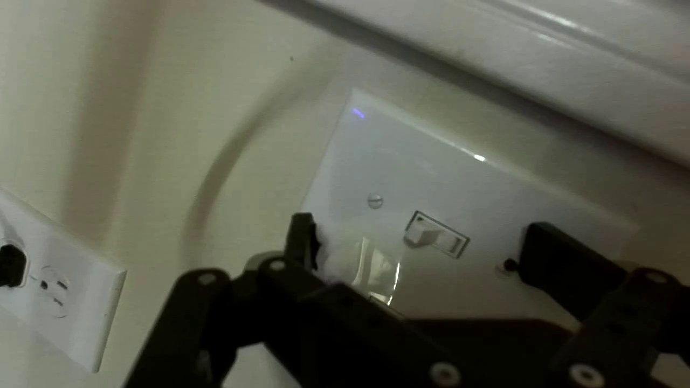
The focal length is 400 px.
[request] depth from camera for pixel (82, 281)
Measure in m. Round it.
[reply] Around 0.25 meters.
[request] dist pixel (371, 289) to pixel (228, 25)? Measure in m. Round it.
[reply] Around 0.15 meters.
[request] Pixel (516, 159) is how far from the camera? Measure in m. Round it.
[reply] Around 0.16 meters.
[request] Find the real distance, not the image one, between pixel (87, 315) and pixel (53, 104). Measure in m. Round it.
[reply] Around 0.13 meters.
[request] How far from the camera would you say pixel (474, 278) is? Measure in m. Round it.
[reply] Around 0.17 meters.
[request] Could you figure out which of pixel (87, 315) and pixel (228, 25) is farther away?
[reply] Pixel (87, 315).
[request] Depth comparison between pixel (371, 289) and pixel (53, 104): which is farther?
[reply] Pixel (53, 104).
